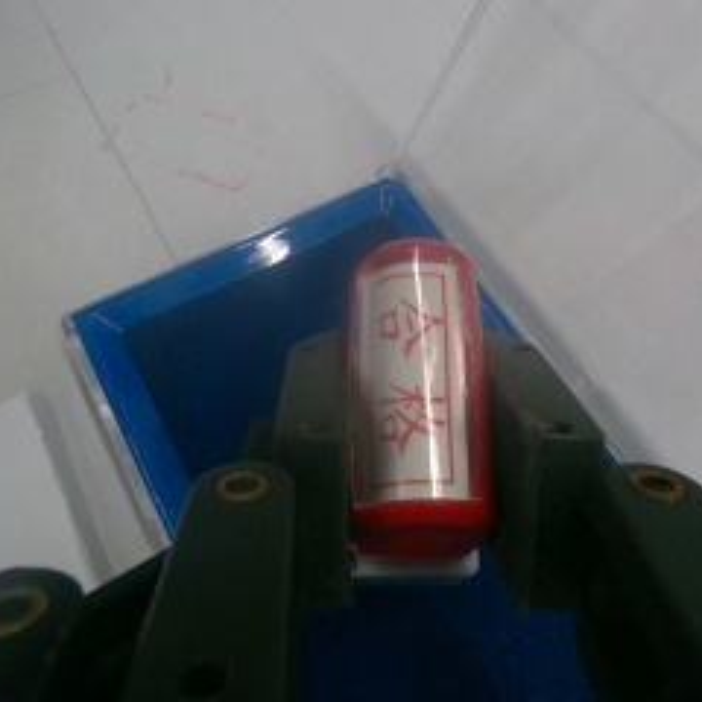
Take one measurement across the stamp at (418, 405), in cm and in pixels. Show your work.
Actual size ≈ 4.7 cm
Endpoints: (412, 241), (424, 559)
Size in pixels = √((424 - 412)² + (559 - 241)²) = 318 px
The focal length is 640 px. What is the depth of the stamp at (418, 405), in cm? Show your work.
Distance from the camera = focal length × actual size / size in pixels = 640 × 4.7 / 318 = 9.5 cm
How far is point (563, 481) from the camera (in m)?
0.074
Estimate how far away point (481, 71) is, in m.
0.199
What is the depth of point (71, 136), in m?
0.179
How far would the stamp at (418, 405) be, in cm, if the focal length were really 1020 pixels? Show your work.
Distance from the camera = focal length × actual size / size in pixels = 1020 × 4.7 / 318 = 15.1 cm
